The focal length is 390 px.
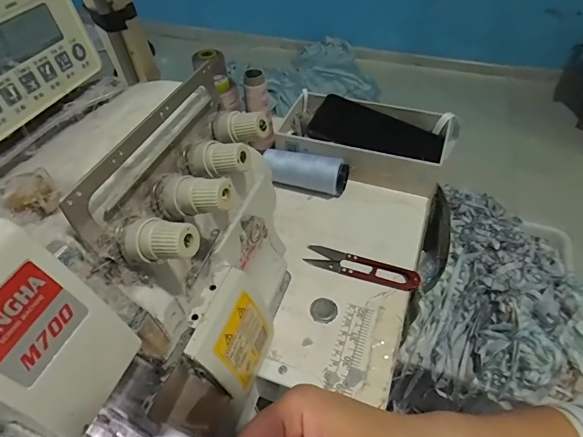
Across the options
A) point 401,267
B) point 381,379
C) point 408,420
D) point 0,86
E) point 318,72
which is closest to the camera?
point 0,86

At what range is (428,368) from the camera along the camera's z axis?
78.0cm

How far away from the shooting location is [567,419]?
321 millimetres

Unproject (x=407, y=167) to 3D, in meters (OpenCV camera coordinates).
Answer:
(0.137, -0.061, 0.464)

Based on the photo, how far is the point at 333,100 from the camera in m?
0.532

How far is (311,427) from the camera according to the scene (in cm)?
22.7

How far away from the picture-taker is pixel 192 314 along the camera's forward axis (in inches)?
10.41

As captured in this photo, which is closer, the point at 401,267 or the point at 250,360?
the point at 250,360

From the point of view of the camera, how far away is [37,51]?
0.757 feet

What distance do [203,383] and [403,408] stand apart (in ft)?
2.718

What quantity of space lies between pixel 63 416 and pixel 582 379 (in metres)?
0.926

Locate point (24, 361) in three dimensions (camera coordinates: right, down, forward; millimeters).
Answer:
(-93, 50, 137)

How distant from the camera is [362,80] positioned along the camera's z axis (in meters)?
2.223

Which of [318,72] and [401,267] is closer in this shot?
[401,267]

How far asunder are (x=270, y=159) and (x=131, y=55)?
26.9 centimetres

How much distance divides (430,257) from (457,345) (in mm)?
357

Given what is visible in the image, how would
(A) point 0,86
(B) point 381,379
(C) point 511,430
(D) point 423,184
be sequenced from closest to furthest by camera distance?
1. (A) point 0,86
2. (C) point 511,430
3. (B) point 381,379
4. (D) point 423,184

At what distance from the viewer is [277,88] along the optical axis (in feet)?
6.777

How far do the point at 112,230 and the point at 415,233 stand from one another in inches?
13.42

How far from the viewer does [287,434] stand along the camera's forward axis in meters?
0.228

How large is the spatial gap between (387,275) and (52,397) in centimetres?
32.3

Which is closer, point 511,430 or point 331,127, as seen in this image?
point 511,430

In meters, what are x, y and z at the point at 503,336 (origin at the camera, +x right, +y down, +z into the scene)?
(0.394, 0.220, 0.729)
